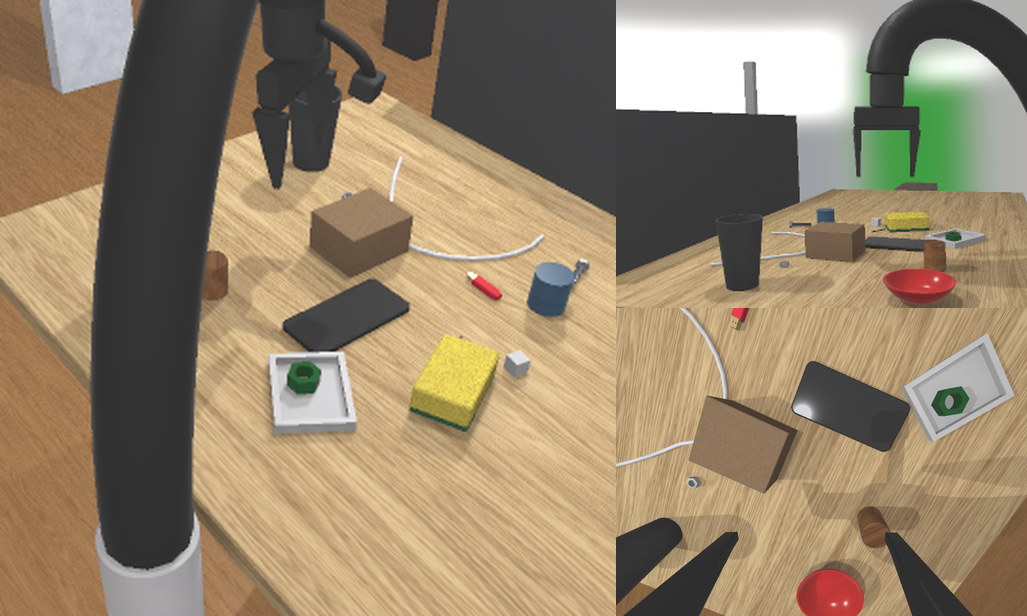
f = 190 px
the phone at pixel (849, 406) observed depth: 24.9 centimetres
depth order the point at (873, 612) vs the point at (679, 389) - farther: the point at (873, 612)
distance camera to the cup at pixel (643, 552): 24.8 centimetres
